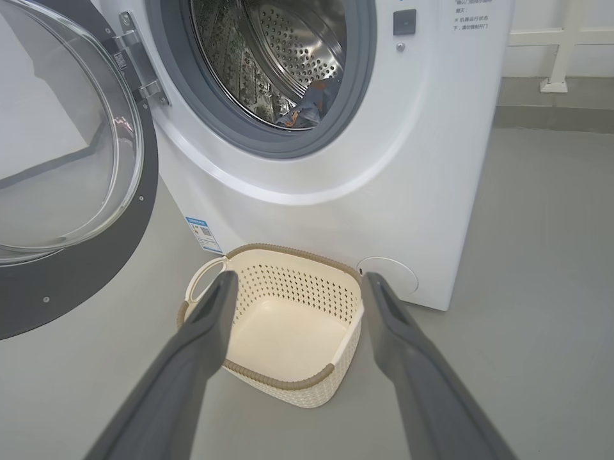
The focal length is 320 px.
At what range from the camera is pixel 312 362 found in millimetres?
526

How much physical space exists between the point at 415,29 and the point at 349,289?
35.9cm

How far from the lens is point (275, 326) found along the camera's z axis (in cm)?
59.7

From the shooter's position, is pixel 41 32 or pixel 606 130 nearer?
pixel 41 32

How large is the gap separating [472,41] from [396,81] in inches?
3.21

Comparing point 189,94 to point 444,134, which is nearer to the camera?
point 444,134

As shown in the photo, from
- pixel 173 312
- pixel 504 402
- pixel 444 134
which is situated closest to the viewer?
pixel 444 134

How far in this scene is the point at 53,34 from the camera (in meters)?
0.362

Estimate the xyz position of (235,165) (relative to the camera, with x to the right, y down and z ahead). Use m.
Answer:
(-0.126, -0.113, 0.538)

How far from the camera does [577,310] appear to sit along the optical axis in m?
0.510

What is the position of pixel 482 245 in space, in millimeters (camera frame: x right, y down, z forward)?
(346, 30, 641)

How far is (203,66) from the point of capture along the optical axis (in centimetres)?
49.2

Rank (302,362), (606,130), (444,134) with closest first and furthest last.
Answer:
1. (444,134)
2. (302,362)
3. (606,130)

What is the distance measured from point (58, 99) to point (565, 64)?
3.781 ft

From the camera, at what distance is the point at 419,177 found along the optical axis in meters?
0.387

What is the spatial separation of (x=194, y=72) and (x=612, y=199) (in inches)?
33.78

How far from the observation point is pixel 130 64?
440 millimetres

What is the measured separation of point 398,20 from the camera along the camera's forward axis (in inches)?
11.98

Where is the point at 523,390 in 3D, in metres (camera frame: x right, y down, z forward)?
(0.296, 0.220, 0.439)

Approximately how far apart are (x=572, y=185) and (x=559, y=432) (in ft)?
1.830

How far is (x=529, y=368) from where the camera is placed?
1.501 ft

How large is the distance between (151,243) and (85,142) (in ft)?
1.600

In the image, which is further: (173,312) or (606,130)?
(606,130)
